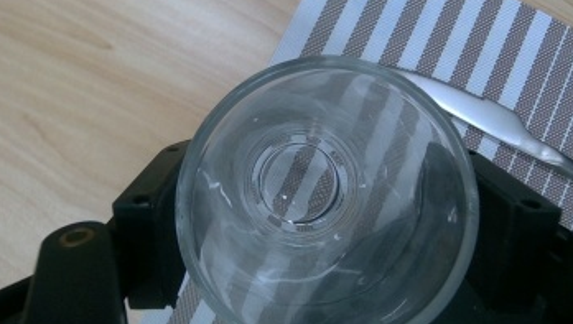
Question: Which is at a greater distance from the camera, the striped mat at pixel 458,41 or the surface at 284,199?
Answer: the striped mat at pixel 458,41

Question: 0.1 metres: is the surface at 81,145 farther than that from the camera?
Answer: yes

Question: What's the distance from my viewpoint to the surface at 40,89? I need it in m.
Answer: 0.202 metres

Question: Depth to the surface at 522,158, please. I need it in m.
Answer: 0.224 metres

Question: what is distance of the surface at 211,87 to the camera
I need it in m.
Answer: 0.211 metres

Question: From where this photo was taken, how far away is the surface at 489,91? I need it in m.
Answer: 0.225 metres

